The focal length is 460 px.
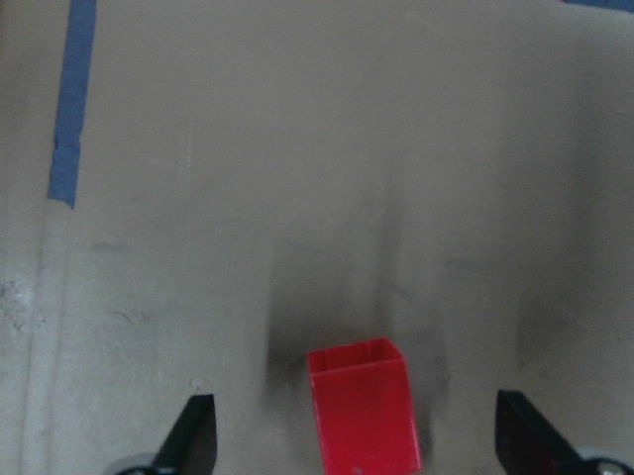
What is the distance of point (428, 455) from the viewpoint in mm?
180

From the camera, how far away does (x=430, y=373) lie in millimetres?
180

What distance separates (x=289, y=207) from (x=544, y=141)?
0.104 meters

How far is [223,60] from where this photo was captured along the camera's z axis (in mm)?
177

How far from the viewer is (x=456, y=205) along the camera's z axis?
181 millimetres

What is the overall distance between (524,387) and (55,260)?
0.188 meters

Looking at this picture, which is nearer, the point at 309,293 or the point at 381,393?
the point at 381,393

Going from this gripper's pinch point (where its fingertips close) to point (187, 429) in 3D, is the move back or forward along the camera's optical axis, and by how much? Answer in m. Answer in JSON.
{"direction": "back", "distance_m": 0.037}

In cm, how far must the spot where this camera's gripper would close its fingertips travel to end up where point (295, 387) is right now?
2.7

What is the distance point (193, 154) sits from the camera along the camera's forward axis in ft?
0.578

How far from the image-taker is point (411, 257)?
180 millimetres

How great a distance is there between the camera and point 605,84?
0.603 feet

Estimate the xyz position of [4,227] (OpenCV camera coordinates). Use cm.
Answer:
(-11.9, -0.4, 17.3)

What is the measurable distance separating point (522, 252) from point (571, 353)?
45mm

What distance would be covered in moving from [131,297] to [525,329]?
154 millimetres

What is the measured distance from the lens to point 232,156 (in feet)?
0.580

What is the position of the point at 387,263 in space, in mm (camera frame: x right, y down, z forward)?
(27, 10, 180)

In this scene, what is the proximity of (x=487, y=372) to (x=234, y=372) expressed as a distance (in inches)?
3.90

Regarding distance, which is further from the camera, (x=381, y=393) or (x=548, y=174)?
(x=548, y=174)

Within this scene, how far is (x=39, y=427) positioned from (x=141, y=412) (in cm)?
3.9

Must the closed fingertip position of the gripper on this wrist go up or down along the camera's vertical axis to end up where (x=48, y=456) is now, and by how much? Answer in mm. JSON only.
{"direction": "down", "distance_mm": 25}

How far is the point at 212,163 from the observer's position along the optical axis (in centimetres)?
17.6

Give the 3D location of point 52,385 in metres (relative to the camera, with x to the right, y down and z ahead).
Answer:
(-0.101, 0.056, 0.173)

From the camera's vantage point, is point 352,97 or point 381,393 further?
point 352,97

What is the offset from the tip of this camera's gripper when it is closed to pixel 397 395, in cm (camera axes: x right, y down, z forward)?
(1.4, -0.7, -1.2)
